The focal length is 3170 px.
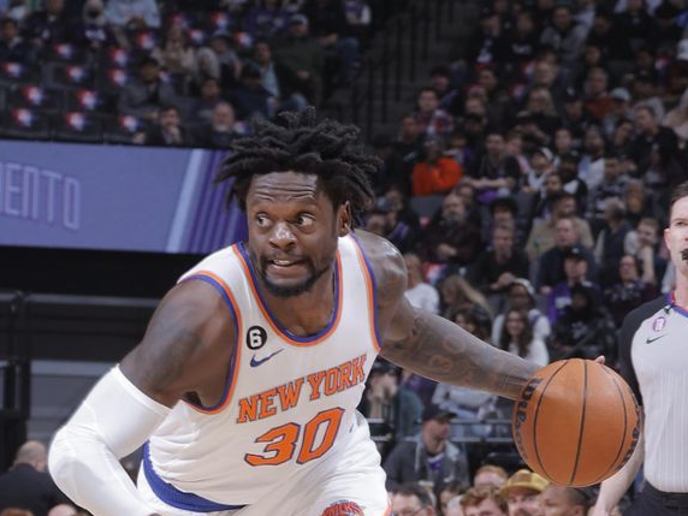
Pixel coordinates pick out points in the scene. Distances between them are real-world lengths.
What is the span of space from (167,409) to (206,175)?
21.6m

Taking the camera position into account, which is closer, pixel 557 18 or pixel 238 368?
pixel 238 368

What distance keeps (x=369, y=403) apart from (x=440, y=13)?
14.6m

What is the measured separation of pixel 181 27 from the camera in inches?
1312

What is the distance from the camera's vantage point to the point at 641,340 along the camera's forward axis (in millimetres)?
10992

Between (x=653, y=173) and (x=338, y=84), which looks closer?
(x=653, y=173)

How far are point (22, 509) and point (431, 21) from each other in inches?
715

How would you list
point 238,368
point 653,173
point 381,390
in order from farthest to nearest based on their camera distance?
point 653,173
point 381,390
point 238,368

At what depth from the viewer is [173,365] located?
8482 millimetres

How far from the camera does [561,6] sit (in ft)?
111

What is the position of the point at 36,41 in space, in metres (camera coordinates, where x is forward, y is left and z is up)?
(33.11, 3.21, 2.26)

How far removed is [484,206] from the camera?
93.8 ft

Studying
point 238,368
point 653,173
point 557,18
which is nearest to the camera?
point 238,368

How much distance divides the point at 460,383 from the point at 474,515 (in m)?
4.57

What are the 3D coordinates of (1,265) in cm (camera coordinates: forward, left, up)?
(3158, 341, -7)

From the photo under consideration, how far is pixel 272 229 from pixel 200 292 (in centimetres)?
28

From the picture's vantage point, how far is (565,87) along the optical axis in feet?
105

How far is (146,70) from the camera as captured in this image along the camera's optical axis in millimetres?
31849

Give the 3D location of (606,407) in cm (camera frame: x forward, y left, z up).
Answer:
(976, -81, -46)

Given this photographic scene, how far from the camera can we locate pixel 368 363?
966 cm

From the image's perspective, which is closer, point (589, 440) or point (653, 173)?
point (589, 440)

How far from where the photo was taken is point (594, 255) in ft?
84.4

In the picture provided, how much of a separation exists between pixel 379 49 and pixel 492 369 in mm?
27322
